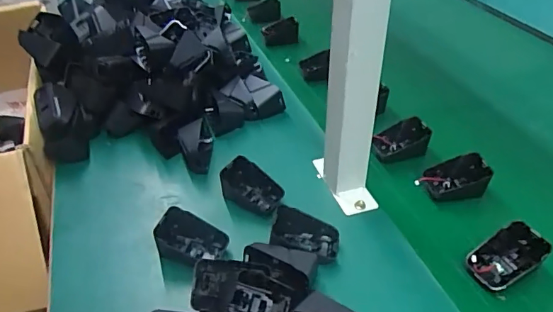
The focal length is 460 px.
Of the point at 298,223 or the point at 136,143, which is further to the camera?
the point at 136,143

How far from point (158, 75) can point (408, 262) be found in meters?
0.38

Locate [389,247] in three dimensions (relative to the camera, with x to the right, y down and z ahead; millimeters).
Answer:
(119, 96, 490)

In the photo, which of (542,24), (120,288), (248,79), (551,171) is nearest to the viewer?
(120,288)

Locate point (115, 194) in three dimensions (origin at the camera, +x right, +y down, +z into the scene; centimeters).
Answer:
(-18.9, 4.5, 54.5)

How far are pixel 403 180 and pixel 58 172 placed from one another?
1.413 ft

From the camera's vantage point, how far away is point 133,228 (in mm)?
505

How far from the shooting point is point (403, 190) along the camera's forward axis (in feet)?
1.91

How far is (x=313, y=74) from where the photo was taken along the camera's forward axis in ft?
2.56

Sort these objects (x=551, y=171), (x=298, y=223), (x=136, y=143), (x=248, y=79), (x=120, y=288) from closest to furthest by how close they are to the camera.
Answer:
(x=120, y=288)
(x=298, y=223)
(x=136, y=143)
(x=248, y=79)
(x=551, y=171)

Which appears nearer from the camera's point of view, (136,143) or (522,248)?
(522,248)

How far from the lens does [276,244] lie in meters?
0.45

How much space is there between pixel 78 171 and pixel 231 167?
0.650 ft

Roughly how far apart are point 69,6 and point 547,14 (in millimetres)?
943

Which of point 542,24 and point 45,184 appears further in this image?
point 542,24

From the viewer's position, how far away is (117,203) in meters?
0.53

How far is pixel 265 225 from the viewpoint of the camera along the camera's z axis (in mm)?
516

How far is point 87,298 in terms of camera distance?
1.409ft

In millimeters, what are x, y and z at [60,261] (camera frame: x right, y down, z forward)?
(-213, 104, 458)

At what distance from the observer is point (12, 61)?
81.8 centimetres

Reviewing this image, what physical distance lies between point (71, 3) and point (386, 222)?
584 mm

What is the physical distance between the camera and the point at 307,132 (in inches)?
25.71

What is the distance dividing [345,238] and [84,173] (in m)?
0.32
